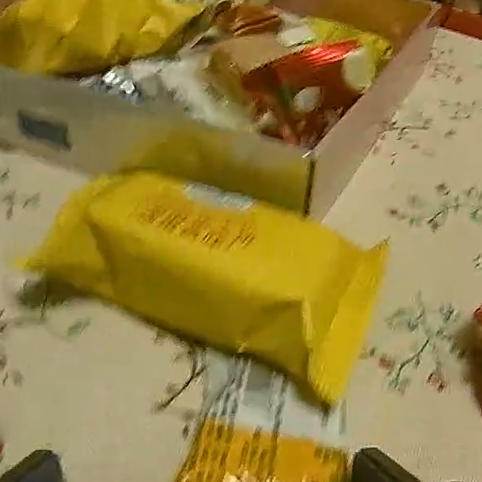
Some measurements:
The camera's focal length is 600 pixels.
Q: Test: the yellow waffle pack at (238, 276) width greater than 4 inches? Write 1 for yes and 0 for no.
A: 0
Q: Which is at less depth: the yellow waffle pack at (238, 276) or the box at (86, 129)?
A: yellow waffle pack
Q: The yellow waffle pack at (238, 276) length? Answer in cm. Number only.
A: 10.4
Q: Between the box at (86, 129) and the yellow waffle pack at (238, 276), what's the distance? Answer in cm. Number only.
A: 11.2
